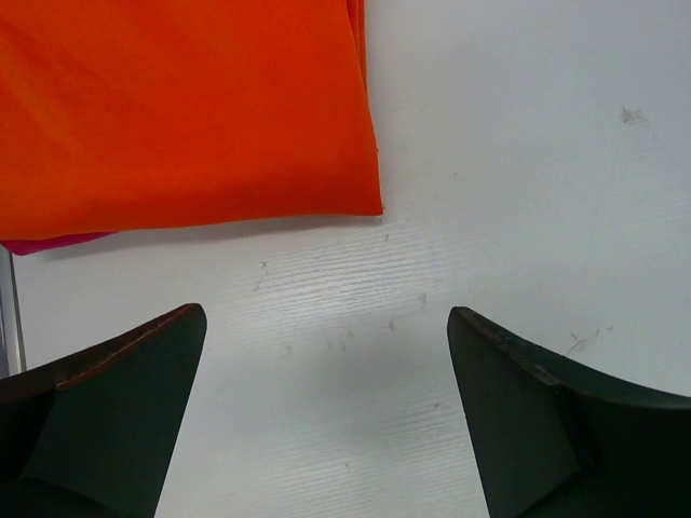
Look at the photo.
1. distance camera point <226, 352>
Its depth is about 30.7 cm.
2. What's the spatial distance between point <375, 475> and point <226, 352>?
~13.6 cm
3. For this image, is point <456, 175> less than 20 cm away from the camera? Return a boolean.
False
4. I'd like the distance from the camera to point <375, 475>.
29.0 cm or so.
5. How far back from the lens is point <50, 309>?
It's 32.2 cm away.
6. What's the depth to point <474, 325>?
12.2 cm, roughly.
